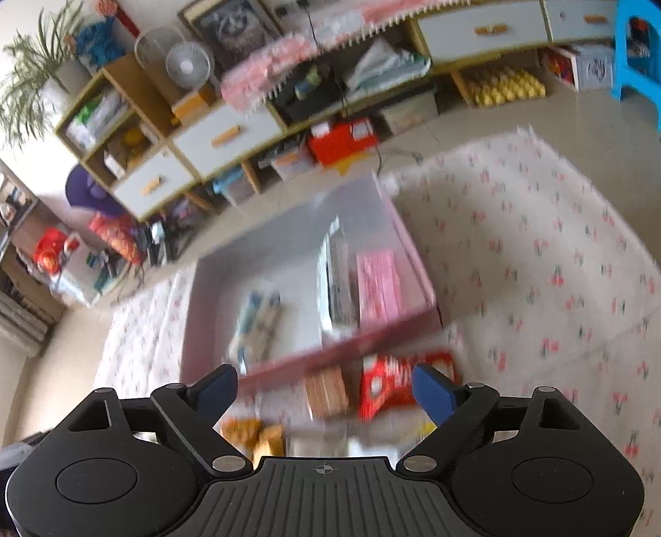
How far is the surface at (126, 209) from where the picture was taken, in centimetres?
119.7 centimeters
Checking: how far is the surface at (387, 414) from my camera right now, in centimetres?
22.9 centimeters
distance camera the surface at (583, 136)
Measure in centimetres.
69.8 centimeters
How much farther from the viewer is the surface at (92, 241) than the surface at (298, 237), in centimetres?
110.7 centimeters
